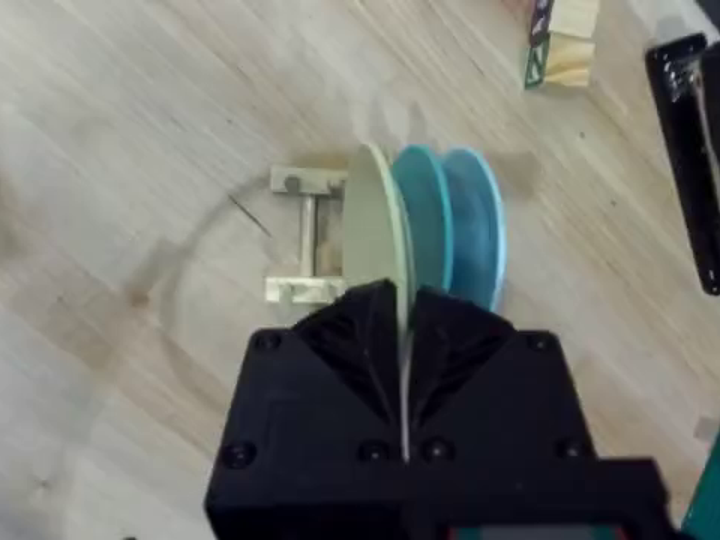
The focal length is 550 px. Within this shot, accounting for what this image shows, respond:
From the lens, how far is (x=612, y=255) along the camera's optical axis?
379mm

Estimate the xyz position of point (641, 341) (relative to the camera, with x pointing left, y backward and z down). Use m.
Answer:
(-0.207, -0.391, 0.053)

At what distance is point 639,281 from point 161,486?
1.169ft

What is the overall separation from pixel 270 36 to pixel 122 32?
83 mm

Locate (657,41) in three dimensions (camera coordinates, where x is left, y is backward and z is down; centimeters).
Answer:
(-20.4, -36.0, -15.7)

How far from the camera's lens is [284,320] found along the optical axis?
0.360 m

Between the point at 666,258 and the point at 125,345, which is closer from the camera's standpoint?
the point at 125,345

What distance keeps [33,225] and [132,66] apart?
0.110 meters

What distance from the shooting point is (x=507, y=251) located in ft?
1.213

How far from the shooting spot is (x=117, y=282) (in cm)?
34.6

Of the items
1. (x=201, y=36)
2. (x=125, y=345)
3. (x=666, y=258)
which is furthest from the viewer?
(x=666, y=258)

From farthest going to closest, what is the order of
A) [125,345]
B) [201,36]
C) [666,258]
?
[666,258], [125,345], [201,36]

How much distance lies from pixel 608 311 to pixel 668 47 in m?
0.184

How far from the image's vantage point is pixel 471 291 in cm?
25.4

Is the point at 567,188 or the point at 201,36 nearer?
the point at 201,36

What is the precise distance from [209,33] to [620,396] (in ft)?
1.221

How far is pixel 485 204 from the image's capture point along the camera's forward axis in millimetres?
250

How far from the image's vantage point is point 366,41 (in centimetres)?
34.0

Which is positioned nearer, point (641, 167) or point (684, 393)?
point (641, 167)

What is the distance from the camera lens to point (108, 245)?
34.2 cm

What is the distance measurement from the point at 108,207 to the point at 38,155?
0.047 m

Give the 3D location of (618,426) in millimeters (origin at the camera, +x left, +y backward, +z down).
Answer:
(-193, -399, 118)

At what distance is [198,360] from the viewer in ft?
1.174
